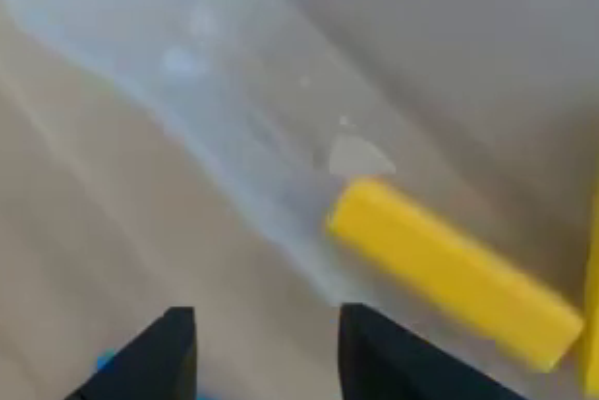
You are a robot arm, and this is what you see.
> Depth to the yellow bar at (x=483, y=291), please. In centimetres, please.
Around 15.4 centimetres.
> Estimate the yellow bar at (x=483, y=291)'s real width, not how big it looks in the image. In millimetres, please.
Approximately 16 millimetres.
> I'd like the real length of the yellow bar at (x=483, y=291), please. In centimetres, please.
Roughly 6.0 centimetres at its longest.
